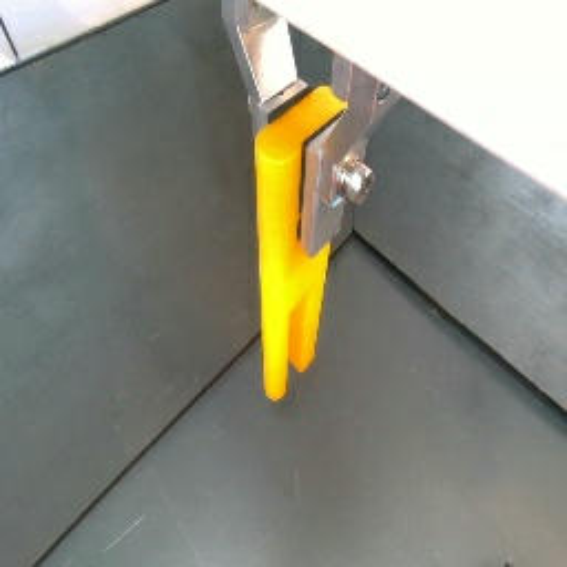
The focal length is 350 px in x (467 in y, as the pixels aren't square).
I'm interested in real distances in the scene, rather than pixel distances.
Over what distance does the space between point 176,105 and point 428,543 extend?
0.987ft

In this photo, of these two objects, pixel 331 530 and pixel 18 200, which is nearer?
pixel 18 200

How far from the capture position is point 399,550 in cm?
23.5

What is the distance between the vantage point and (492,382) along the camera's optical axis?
291mm

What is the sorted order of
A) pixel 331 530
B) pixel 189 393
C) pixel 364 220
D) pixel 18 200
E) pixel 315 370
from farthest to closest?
pixel 364 220
pixel 315 370
pixel 189 393
pixel 331 530
pixel 18 200

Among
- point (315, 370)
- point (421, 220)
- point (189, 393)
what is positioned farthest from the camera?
point (421, 220)

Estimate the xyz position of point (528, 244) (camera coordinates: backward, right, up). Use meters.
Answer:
(-0.282, 0.207, 0.025)

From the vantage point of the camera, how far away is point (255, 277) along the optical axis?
0.30m

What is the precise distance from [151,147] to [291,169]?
0.549ft

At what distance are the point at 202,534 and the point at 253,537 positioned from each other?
3.6 centimetres

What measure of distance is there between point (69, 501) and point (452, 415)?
0.952ft

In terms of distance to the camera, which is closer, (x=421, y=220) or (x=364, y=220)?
(x=421, y=220)

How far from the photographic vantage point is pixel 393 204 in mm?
342

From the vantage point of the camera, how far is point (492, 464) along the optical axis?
26.0 centimetres

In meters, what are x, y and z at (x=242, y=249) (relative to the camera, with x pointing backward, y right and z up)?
(-0.298, -0.029, 0.024)

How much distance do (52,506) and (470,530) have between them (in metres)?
0.29

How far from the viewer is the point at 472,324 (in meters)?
0.30

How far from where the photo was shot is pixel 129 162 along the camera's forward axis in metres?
0.25

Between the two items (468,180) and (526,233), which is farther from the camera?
(468,180)

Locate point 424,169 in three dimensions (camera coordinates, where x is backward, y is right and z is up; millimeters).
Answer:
(-327, 140, 83)

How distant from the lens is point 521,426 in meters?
0.27

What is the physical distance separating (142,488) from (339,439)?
0.498 ft

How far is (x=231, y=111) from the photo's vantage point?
28.9 centimetres
